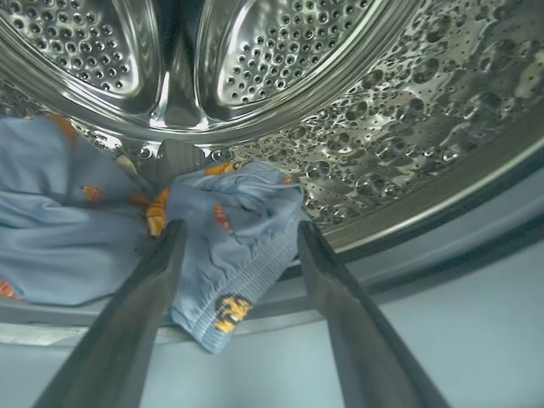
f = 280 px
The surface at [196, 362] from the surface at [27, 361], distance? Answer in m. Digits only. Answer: 0.083
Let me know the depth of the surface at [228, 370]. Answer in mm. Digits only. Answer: 139
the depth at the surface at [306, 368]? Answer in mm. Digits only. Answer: 136
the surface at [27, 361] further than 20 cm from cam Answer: no
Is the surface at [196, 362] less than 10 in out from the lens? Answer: yes
